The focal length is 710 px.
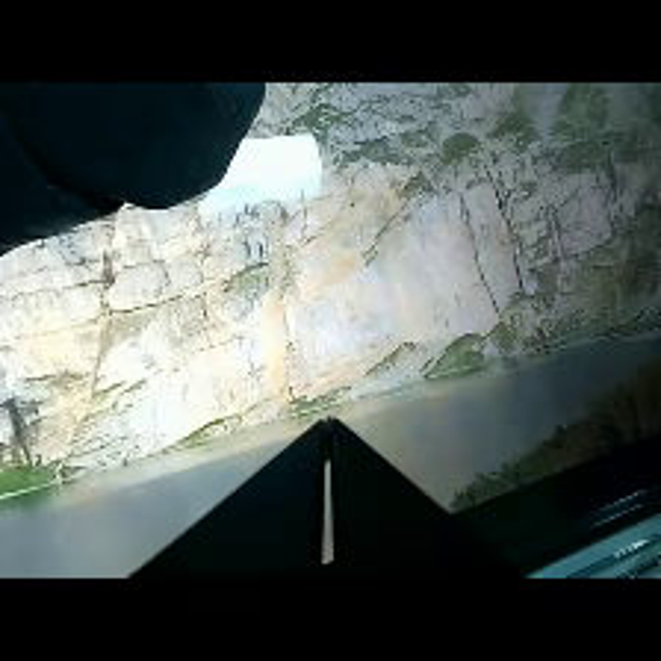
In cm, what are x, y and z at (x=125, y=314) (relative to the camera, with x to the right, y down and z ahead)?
(-12.1, -1.8, 46.8)

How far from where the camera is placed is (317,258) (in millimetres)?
527

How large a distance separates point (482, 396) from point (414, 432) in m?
0.069

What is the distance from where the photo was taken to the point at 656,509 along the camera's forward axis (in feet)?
1.998

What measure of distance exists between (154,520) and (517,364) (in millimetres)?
314

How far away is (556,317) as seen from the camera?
60.5 cm

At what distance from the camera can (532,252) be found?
0.606 meters

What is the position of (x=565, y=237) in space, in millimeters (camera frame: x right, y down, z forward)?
(226, -92, 623)

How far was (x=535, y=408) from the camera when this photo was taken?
1.908 feet

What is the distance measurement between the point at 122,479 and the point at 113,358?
0.256ft

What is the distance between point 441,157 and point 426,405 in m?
0.207

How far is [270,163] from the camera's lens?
524 mm

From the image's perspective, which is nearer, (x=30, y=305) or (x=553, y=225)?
(x=30, y=305)

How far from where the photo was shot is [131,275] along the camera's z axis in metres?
0.472

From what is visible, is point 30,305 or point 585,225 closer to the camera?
point 30,305

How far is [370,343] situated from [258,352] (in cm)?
8.9

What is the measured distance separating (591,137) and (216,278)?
39.4 cm

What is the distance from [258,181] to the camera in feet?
1.701

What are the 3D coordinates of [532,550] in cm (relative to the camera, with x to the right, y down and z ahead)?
(17.6, 16.3, 55.4)

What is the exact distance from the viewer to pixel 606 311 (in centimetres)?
62.7

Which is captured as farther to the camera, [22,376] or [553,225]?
[553,225]
